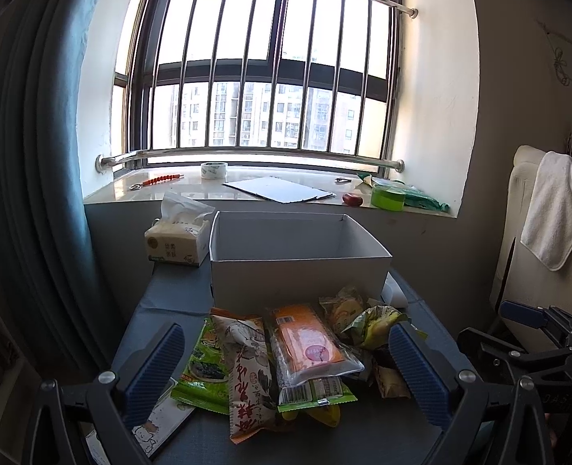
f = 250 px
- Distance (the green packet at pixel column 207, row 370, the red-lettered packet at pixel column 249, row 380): 0.07 m.
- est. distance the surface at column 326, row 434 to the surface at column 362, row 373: 0.09 m.
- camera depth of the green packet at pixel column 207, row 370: 0.26 m.
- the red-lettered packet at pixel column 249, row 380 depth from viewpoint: 0.22 m.
